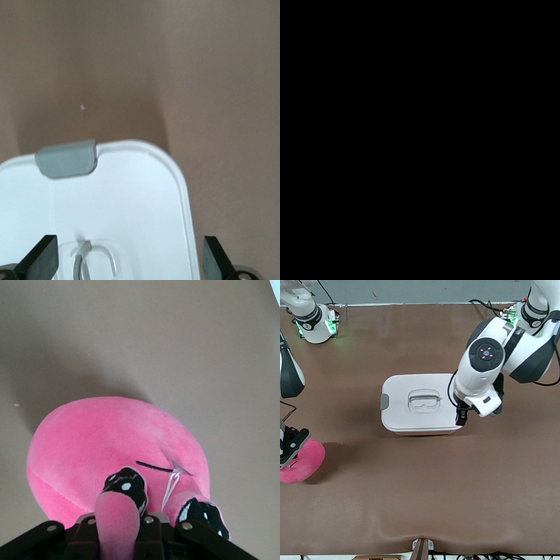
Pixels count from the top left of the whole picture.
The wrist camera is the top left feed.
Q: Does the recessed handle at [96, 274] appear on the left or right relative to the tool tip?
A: left
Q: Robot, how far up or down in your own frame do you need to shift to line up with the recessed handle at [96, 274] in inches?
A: 3 down
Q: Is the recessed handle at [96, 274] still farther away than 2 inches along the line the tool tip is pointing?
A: Yes.
